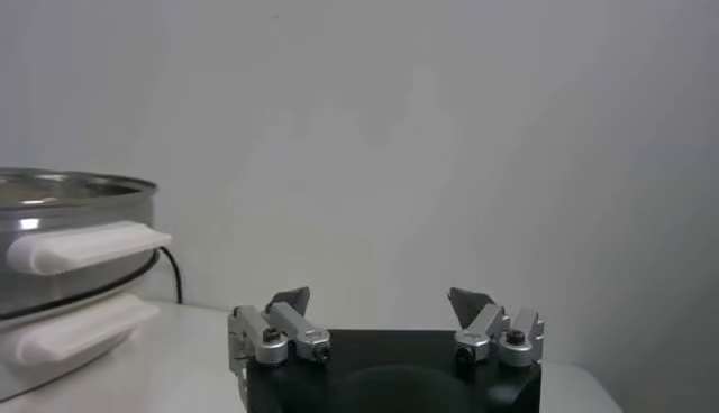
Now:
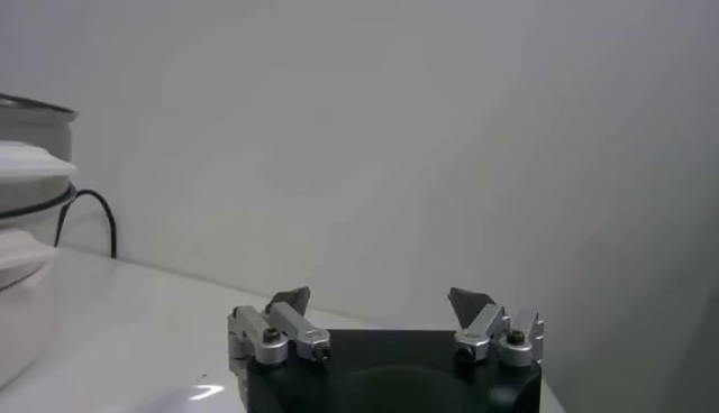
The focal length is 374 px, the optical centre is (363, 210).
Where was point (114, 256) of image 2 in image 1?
[180, 301]
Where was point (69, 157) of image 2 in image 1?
[153, 224]
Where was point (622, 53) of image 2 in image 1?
[642, 67]
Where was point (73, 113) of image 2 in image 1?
[155, 188]
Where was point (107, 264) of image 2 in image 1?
[174, 310]
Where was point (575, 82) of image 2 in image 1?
[598, 99]
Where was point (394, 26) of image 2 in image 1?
[419, 68]
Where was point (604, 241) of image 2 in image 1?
[648, 248]
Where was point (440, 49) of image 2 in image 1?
[464, 84]
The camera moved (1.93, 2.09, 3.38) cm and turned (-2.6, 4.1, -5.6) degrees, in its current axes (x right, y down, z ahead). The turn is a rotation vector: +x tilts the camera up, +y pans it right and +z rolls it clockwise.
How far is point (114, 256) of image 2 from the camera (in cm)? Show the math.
Same point in image 1: (180, 301)
Lens distortion: small
Without the rotation = (180, 301) rotated by (2.6, -4.1, 5.6) degrees = (140, 266)
Shift in x = 140 − 114 = 26 px
Pixels from centre = 140 − 363 = -223 px
Depth = (focal length × move right − pixels from centre × move ahead) / shift = (374 × 1.93 − (-223) × 3.38) / 26 = (721.82 − (-753.74)) / 26 = 1475.56 / 26 = 56.8 cm
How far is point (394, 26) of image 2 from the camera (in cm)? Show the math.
Same point in image 1: (419, 68)
Lens distortion: small
Without the rotation = (419, 68) rotated by (2.6, -4.1, 5.6) degrees = (407, 55)
Shift in y = 55 − 26 = 29 px
Pixels from centre = 55 − 210 = -155 px
Depth = (focal length × move down − pixels from centre × move ahead) / shift = (374 × 2.09 − (-155) × 3.38) / 29 = (781.66 − (-523.9)) / 29 = 1305.56 / 29 = 45.0 cm
